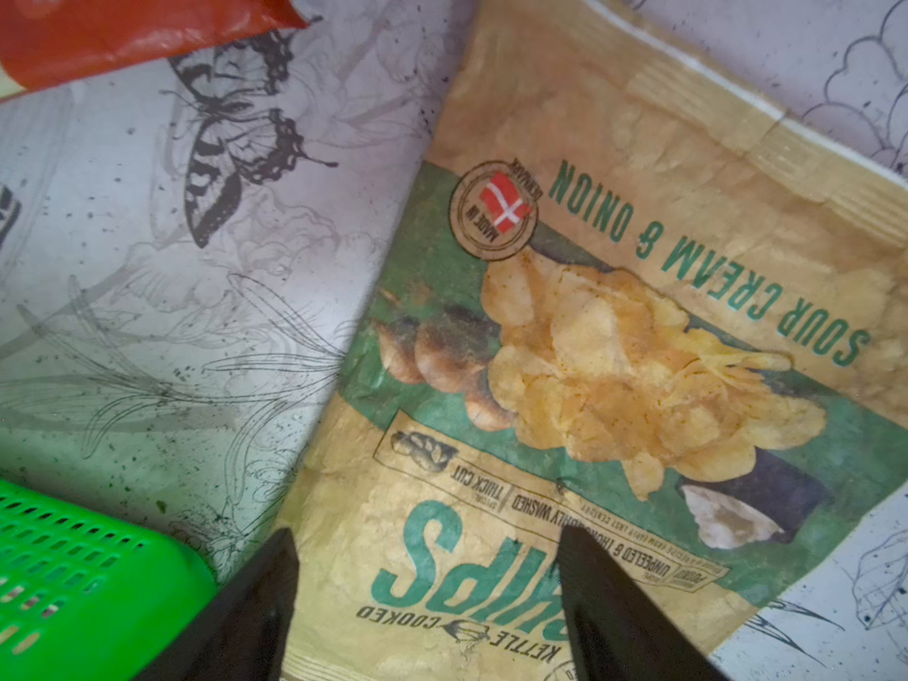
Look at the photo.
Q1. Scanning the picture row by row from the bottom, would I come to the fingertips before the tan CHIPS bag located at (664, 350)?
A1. yes

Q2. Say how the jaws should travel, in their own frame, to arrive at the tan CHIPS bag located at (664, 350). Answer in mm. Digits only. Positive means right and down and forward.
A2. 84, -21, 59

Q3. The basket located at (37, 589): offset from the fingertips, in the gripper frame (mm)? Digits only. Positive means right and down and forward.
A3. -148, 56, 24

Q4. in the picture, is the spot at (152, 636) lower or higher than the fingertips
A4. lower

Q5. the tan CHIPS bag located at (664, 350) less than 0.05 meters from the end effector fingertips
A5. no

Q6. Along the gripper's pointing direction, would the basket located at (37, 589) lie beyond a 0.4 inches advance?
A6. yes

